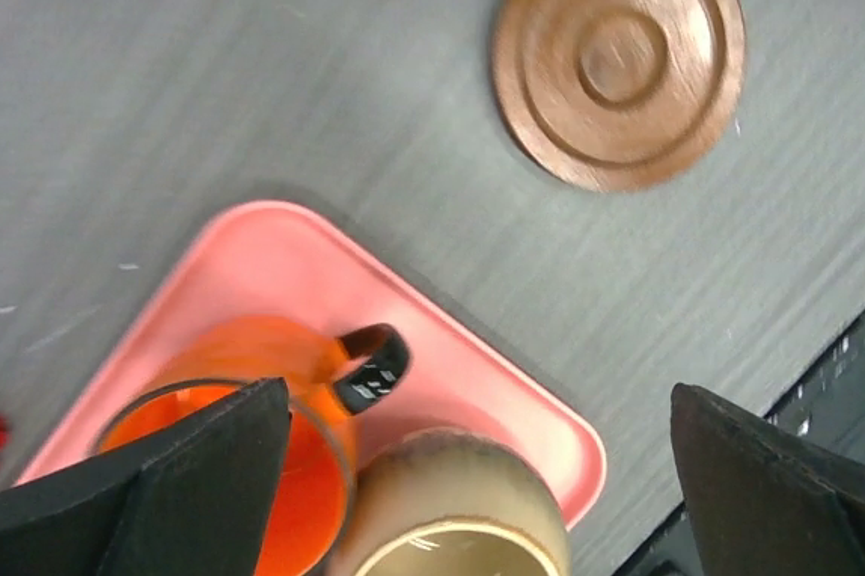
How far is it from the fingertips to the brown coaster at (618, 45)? around 0.191 m
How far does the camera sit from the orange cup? around 0.249 m
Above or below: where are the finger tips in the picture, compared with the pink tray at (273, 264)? below
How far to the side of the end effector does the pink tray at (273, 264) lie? left: 0.092 m
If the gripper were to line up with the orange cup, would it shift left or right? left
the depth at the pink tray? around 0.286 m
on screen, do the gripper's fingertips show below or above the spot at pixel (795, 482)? above
